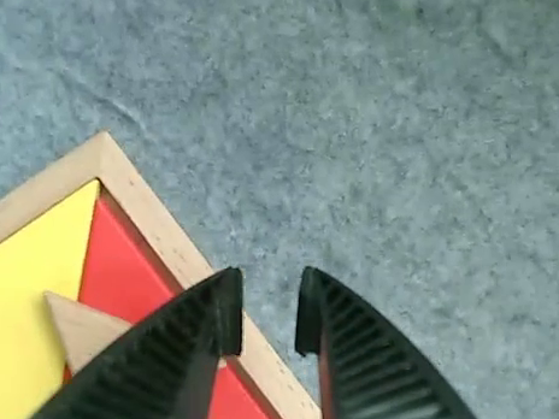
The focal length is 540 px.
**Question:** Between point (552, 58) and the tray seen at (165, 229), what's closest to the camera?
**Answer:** The tray seen at (165, 229), I think.

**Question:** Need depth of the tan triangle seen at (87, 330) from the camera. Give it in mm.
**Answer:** That's 143 mm.

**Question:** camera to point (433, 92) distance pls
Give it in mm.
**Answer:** Roughly 178 mm.

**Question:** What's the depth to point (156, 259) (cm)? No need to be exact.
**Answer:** I'd say 15 cm.

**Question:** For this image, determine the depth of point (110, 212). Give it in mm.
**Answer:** Point (110, 212) sits about 149 mm away.

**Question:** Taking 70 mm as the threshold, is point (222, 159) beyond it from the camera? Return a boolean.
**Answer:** True

